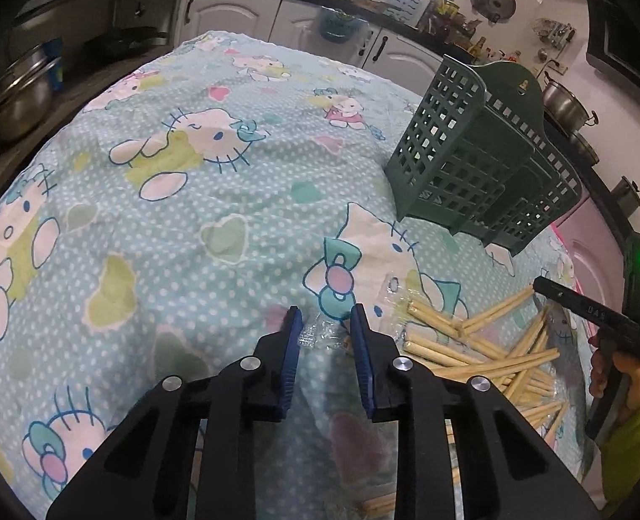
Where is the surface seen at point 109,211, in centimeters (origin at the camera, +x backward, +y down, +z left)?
(-11.0, -2.7, 12.0)

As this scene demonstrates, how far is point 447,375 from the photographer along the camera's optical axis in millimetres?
122

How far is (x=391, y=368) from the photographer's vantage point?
7.6cm

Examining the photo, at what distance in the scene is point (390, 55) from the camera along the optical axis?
0.79 metres

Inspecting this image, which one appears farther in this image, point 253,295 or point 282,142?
point 282,142

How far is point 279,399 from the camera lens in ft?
0.22

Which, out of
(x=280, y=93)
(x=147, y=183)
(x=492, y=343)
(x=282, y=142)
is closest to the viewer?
(x=147, y=183)

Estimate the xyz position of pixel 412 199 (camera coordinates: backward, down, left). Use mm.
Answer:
(-177, -44, -67)

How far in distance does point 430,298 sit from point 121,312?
17.2 centimetres

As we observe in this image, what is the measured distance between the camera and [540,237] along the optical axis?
0.996ft

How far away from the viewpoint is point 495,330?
160mm

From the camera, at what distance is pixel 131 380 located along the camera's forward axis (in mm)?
76

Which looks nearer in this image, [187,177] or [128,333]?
[128,333]

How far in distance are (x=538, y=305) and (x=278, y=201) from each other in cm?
28.0

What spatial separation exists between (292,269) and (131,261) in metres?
0.08

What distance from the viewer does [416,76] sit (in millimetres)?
853

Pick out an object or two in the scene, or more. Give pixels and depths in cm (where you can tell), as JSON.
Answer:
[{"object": "torn clear plastic wrapper", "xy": [322, 336]}, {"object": "cartoon-cat tablecloth", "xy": [196, 197], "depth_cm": 13.6}, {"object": "dark green slotted utensil holder", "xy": [469, 155], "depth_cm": 14.0}]

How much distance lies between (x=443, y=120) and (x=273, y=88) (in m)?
0.20
